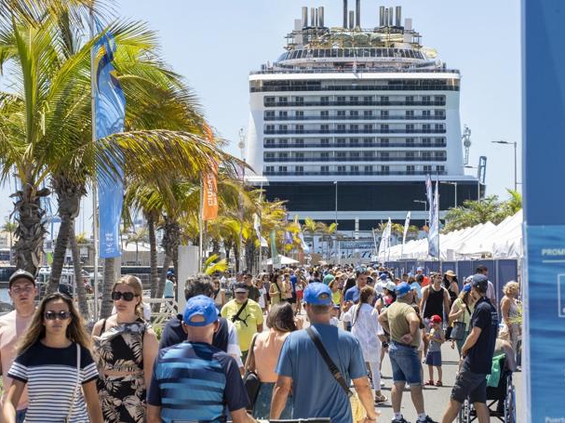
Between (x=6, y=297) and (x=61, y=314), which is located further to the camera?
(x=6, y=297)

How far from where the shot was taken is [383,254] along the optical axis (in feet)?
225

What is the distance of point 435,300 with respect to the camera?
55.4ft

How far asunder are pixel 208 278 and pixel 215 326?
87.2 inches

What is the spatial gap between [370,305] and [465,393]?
3.92 m

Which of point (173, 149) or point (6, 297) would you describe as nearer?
point (173, 149)

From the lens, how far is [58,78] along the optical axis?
1534 cm

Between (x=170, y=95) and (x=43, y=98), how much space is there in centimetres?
280

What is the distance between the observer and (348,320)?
16.0 m

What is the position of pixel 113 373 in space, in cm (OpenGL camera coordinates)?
(-103, -98, -642)

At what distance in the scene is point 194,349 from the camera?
17.1 ft

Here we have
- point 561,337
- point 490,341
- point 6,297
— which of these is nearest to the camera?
point 561,337

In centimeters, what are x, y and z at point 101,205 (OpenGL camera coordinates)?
(-229, 7, -1345)

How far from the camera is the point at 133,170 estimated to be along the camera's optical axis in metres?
13.7

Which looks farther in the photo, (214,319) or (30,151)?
(30,151)

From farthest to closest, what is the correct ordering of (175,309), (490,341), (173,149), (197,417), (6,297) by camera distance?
(6,297), (175,309), (173,149), (490,341), (197,417)

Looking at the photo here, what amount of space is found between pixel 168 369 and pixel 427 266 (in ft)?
119

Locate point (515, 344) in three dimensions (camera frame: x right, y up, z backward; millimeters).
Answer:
(3473, -1987, -15830)

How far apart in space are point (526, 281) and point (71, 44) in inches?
599

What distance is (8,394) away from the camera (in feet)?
18.1

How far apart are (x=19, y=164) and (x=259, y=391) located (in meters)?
7.30

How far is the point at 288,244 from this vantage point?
67.5m

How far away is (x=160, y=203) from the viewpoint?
26.7 metres
